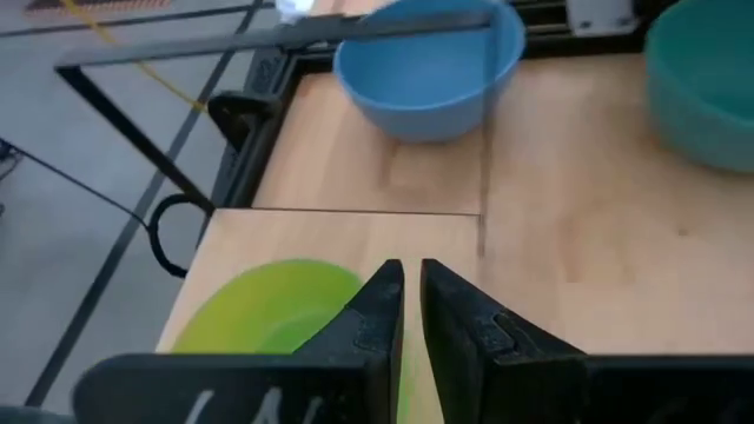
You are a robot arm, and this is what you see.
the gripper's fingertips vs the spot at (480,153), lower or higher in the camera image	Lower.
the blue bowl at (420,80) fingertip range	30 centimeters.
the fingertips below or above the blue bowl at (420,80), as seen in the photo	Below.
